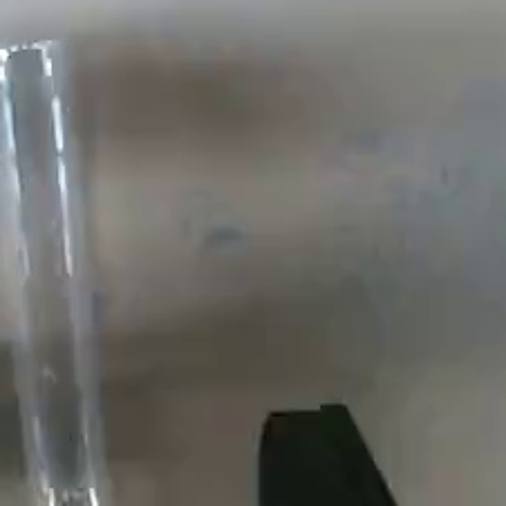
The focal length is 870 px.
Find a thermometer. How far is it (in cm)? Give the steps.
Position in the image: (45, 350)
Edges: (13, 369), (91, 360)
Size in pixels = sqrt((91 - 13)**2 + (369 - 360)**2) = 79 px
Actual size ~ 1.8 cm
Depth = focal length * actual size / size in pixels = 870 * 1.8 / 79 = 19.8 cm
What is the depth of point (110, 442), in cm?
20.0
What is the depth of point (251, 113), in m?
0.189
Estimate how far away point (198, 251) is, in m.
0.194
